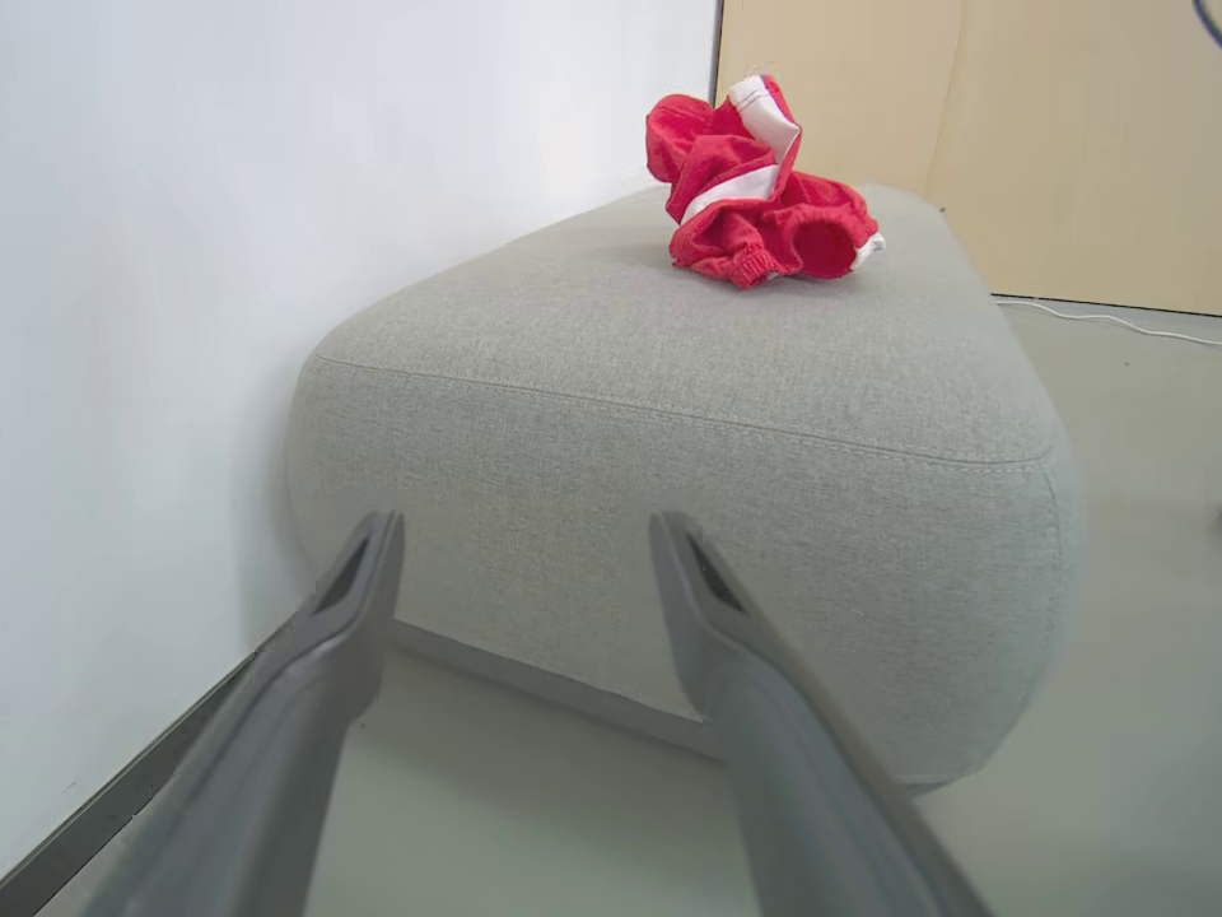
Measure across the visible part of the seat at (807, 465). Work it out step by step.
Real size ≈ 49.9 cm
Edge pixels: (327, 337), (1080, 538)
Size in the image = √((1080 - 327)² + (538 - 337)²) = 779 px
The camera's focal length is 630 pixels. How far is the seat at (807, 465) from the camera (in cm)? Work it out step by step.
Distance from the camera = focal length × real size / size in the image = 630 × 49.9 / 779 = 40.4 cm
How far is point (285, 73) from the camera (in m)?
0.48
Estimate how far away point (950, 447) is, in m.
0.32
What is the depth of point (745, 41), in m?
1.74
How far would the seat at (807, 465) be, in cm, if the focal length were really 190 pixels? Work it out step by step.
Distance from the camera = focal length × real size / size in the image = 190 × 49.9 / 779 = 12.2 cm
